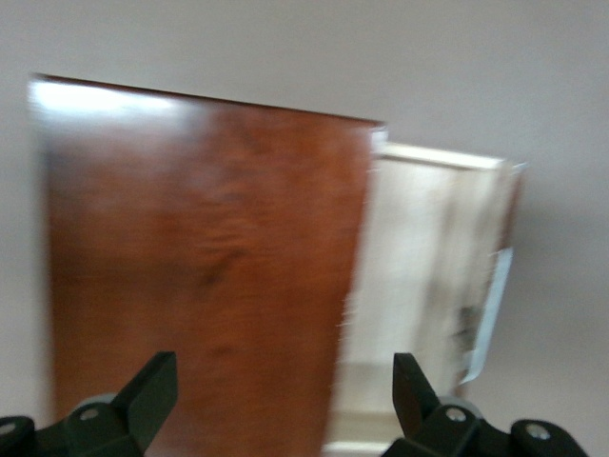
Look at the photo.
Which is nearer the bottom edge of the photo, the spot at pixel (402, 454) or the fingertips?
The spot at pixel (402, 454)
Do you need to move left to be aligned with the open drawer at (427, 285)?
No
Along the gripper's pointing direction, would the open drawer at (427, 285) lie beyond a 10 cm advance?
Yes
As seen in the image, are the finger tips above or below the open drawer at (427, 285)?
Below
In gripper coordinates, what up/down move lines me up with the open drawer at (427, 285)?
Down by 2.6 cm
